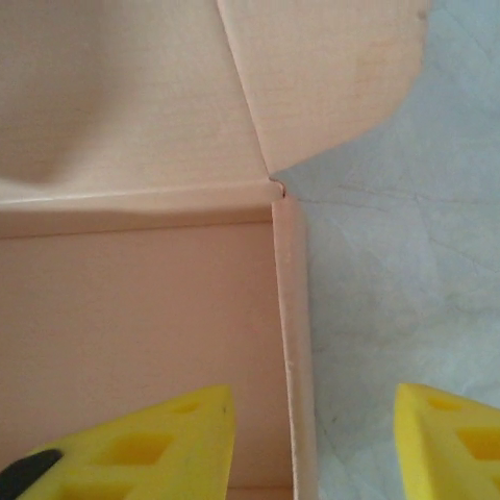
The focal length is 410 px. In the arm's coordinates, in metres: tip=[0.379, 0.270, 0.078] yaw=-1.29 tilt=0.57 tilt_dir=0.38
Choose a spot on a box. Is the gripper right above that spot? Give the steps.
Box: pixel (143, 271)
Spot straight below the gripper: (323, 362)
Gap right in the picture ≈ -0.071 m
Gap up in the picture ≈ 0.036 m
Picture right, in the arm's axes = (cos(yaw), sin(yaw)) = (cos(-1.29), sin(-1.29)) = (0.277, -0.961)
Picture up, in the arm's axes = (-sin(yaw), cos(yaw)) = (0.961, 0.277)
Move = gap right · picture right + gap up · picture up = -0.071 · (0.277, -0.961) + 0.036 · (0.961, 0.277) = (0.015, 0.078) m
New position = tip + move = (0.379, 0.270) + (0.015, 0.078) = (0.394, 0.348) m
Length of the move = √(0.015² + 0.078²) = 0.079 m
Lined up (within 0.02 m)? 0.079 ≥ 0.02, so no
